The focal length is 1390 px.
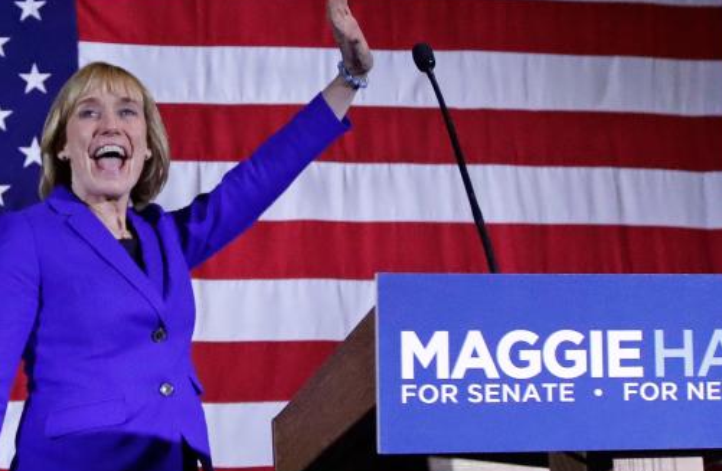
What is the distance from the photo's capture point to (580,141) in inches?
137

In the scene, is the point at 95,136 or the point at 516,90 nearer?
the point at 95,136

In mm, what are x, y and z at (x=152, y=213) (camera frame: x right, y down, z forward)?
(-303, -31, 2019)

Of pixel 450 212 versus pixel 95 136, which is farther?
pixel 450 212

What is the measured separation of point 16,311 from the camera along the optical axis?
69.3 inches

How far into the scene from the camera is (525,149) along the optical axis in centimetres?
345

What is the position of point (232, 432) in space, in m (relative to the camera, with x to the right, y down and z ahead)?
(-0.29, 0.45, 3.17)

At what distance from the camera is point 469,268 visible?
3.37 meters

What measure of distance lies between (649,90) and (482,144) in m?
0.47

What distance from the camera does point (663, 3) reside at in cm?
361

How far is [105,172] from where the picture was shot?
6.47 ft

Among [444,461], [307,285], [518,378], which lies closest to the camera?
[518,378]

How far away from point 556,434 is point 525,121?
256 cm

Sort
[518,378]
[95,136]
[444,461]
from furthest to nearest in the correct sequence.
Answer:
[95,136] > [444,461] > [518,378]

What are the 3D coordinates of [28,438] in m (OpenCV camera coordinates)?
(-0.42, 0.25, 1.73)

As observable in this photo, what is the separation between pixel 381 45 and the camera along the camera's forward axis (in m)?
3.45

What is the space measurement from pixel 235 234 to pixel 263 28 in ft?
4.61

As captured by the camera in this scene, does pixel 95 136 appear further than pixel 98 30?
No

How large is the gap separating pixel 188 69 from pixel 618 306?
8.27 feet

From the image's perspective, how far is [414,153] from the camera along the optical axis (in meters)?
3.39

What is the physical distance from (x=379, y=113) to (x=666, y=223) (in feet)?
2.52

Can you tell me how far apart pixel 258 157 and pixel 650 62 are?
173 centimetres

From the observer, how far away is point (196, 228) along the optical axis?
2.07 metres
